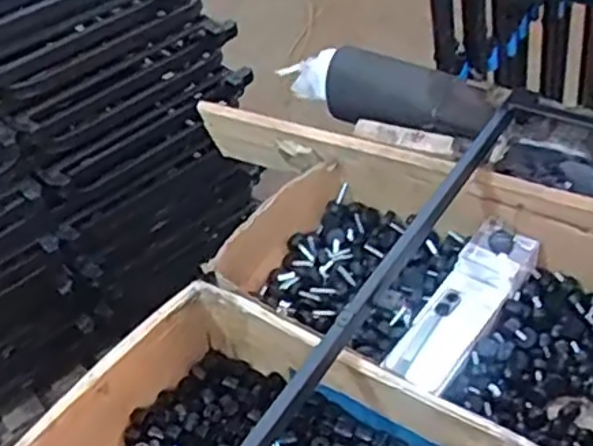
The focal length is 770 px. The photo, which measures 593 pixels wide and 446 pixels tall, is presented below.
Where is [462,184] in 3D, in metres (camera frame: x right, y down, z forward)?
(0.238, -0.055, 1.091)

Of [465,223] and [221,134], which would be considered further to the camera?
[221,134]

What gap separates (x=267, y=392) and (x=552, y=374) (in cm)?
36.5

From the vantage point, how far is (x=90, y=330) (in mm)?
1723

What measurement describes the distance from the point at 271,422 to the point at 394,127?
57.9 centimetres

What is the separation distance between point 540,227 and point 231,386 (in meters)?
0.467

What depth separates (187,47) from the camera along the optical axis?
6.003ft

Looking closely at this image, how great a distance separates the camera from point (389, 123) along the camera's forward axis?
129.3 cm

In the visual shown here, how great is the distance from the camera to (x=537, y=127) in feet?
3.580

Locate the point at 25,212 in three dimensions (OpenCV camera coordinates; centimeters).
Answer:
(-53.1, -2.2, 152.7)

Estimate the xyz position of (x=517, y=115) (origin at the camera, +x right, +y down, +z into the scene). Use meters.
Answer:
(0.319, -0.156, 1.096)

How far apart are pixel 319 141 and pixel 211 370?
1.247 ft

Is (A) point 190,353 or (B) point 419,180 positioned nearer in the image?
(A) point 190,353

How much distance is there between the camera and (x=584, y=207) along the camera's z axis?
0.995 m

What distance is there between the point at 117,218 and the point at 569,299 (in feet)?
3.442

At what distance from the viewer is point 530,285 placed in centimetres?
103.5

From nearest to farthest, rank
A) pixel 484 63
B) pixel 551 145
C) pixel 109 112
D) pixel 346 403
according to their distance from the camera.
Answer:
pixel 346 403 < pixel 551 145 < pixel 484 63 < pixel 109 112

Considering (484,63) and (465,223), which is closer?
(465,223)

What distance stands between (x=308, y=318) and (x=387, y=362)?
0.569 ft

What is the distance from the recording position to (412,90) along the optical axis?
1254mm

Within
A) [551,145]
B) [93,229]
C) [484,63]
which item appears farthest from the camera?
[93,229]

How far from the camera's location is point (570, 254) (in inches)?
40.45

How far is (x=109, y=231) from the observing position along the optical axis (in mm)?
1719
